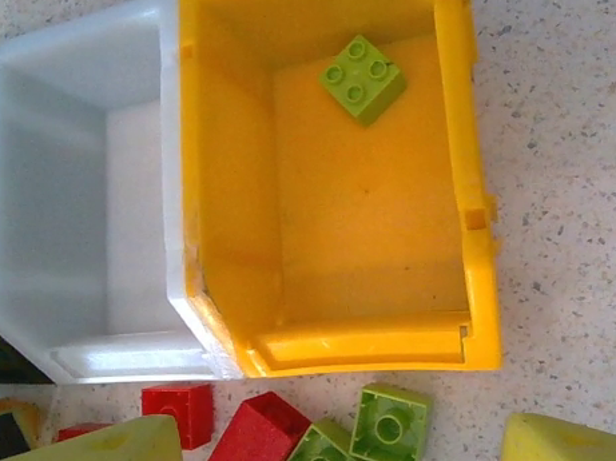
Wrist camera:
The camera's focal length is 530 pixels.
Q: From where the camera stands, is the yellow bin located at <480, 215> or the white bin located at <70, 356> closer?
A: the yellow bin
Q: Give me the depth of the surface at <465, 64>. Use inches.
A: 7.4 inches
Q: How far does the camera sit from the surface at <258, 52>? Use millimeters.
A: 280 millimeters
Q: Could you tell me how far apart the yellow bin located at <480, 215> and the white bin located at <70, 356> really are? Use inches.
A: 8.8 inches
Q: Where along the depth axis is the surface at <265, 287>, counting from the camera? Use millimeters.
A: 258 millimeters
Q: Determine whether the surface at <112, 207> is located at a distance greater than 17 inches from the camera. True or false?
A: false
